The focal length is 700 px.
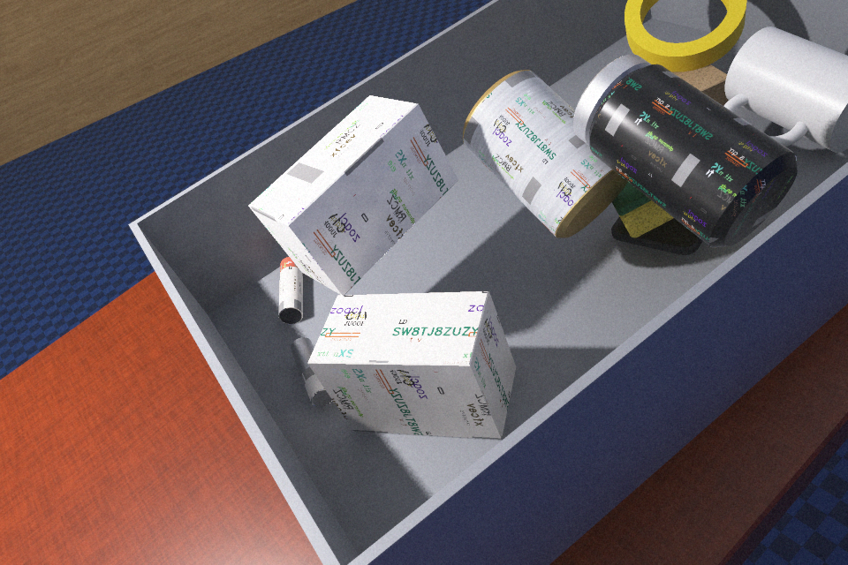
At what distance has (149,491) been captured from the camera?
53.4 cm

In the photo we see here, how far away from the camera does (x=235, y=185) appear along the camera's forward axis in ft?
2.023

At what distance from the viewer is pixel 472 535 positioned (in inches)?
13.42

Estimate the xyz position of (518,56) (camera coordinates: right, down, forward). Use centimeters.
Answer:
(9.8, -23.4, 71.9)

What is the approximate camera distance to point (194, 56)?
9.744 ft

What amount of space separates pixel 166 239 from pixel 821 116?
0.537m

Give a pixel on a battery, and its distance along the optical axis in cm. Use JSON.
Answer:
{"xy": [291, 292], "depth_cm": 61.4}

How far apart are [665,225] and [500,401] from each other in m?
0.203

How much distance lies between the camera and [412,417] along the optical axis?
1.552ft

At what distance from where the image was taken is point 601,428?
361 mm

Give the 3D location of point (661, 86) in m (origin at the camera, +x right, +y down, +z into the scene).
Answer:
(0.142, -0.117, 0.416)

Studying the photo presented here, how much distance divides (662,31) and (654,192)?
43.0 centimetres

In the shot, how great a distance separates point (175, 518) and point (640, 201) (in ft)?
1.335

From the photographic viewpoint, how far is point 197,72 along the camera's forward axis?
301.4cm

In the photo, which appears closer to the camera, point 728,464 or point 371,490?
point 728,464

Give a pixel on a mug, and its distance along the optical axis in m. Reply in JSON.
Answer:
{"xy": [792, 86], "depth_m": 0.538}

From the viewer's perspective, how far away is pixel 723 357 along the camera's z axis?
40.0cm

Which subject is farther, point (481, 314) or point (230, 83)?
point (230, 83)

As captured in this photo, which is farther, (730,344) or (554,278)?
(554,278)
